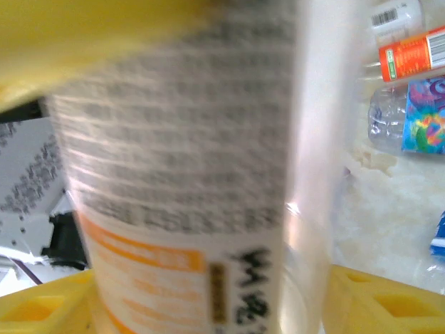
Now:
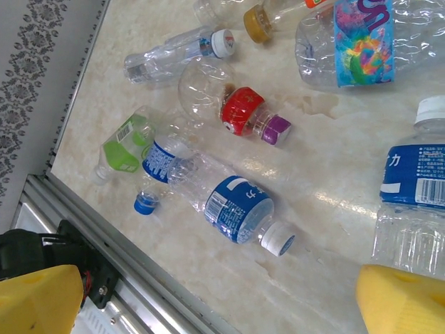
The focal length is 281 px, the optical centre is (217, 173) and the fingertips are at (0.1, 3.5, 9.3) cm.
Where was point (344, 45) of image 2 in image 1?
[415, 117]
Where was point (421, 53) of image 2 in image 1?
out of view
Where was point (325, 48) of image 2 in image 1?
[394, 115]
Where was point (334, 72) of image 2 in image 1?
[401, 137]
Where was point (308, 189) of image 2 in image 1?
[356, 233]
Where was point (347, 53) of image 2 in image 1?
[415, 124]
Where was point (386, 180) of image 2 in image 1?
[438, 236]
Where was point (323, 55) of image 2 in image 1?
[393, 121]
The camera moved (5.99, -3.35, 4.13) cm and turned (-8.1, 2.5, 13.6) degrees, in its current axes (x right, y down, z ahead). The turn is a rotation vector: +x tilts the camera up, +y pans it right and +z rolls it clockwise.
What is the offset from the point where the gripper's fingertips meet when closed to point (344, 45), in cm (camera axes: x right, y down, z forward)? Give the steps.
Match in image 1: (415, 117)
Lens distortion: small
Without the rotation = (415, 117) rotated by (8.1, -2.5, -13.6) degrees = (383, 31)
Disparity in x = 383 − 344 = 39 px
Pixels from centre = 383 − 217 = 166 px
Depth = (focal length × move right − pixels from centre × move ahead) / disparity = (281 × 5.99 − 166 × 4.13) / 39 = (1683.19 − 685.58) / 39 = 997.61 / 39 = 25.6 cm
Right of the camera ≈ 11.7 cm
Down from the camera ≈ -11.8 cm
From the fingertips = (right, down, depth) − fingertips = (11.7, -11.8, 25.6) − (0.1, 3.5, 9.3) = (11.6, -15.3, 16.3) cm
Between the fingers? no
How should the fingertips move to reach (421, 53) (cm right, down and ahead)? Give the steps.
Match in image 1: out of view, so can't triangulate
Depth by eye ≈ 23.4 cm
Right of the camera ≈ 17.3 cm
Down from the camera ≈ -10.1 cm
From the fingertips = (right, down, depth) − fingertips = (17.3, -10.1, 23.4) − (0.1, 3.5, 9.3) = (17.2, -13.6, 14.1) cm
Between the fingers? no
